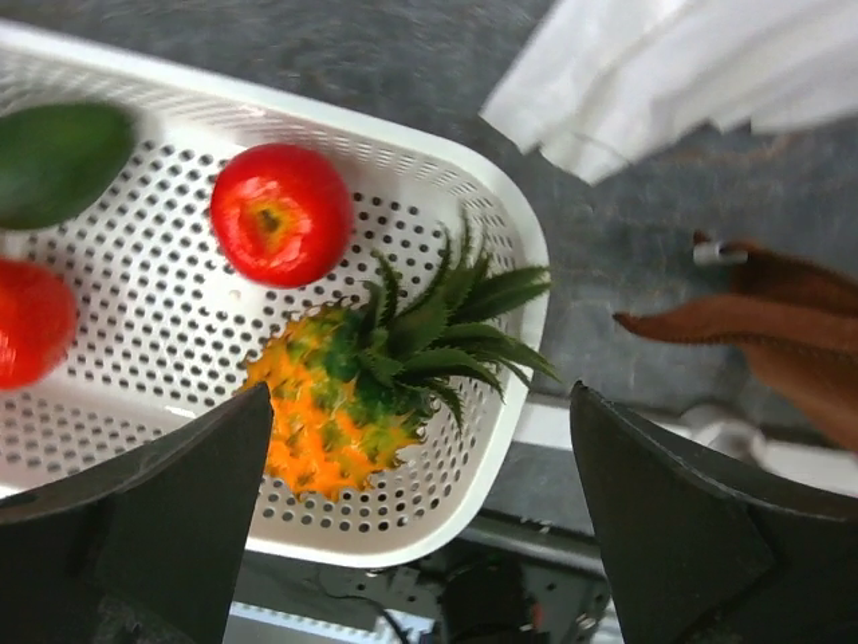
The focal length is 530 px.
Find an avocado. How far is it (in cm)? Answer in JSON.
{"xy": [63, 150], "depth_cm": 27.5}
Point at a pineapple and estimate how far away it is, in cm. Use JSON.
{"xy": [355, 376], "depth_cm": 25.4}
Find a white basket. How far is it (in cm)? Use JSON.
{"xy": [170, 321], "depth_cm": 34.6}
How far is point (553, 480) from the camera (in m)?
0.387
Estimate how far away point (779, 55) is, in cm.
28.8
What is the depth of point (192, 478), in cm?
9.8
